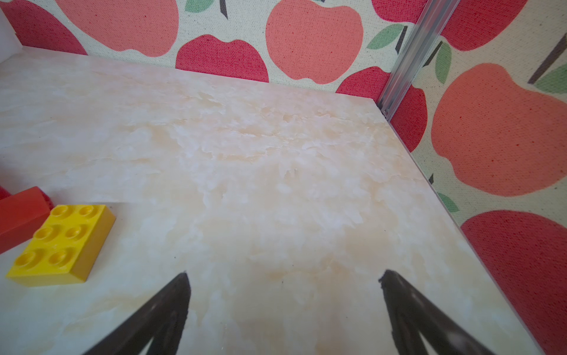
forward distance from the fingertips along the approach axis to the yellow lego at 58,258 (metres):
0.029
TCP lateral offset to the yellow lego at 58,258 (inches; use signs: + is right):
-5.9
